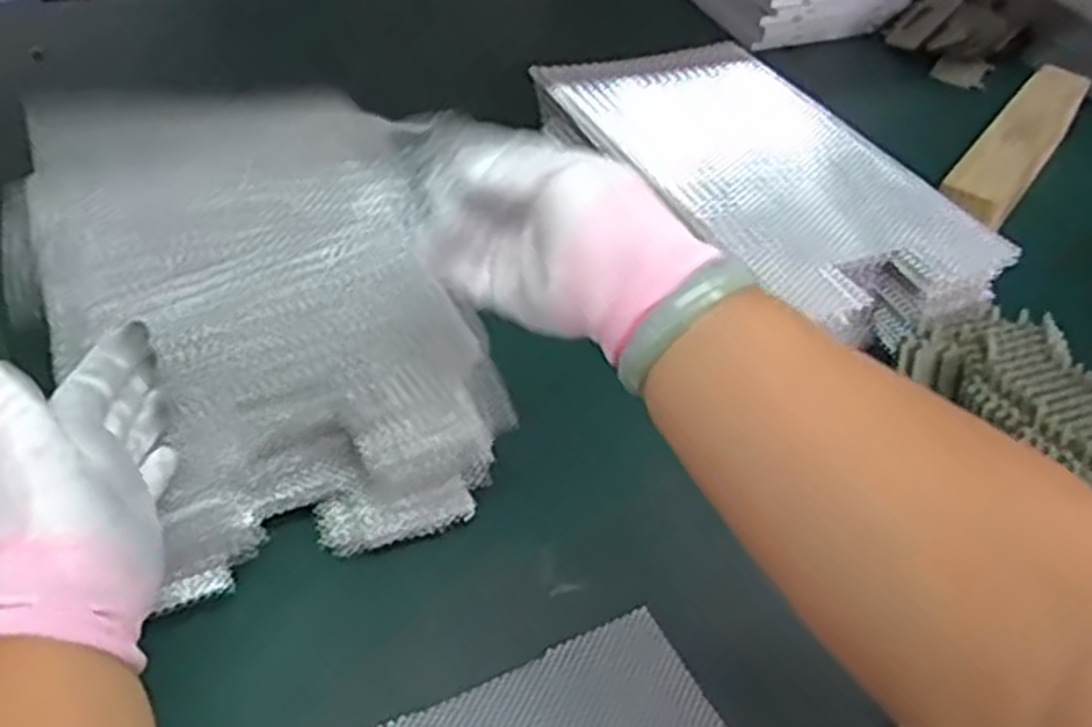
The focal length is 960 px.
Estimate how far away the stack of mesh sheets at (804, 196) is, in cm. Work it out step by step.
Edges: (531, 71), (1016, 258)
Actual size ≈ 39.7 cm
Size in pixels = √((1016 − 531)² + (258 − 71)²) = 520 px
Distance = focal length × actual size ÷ size in pixels = 960 × 39.7 ÷ 520 = 73.3 cm
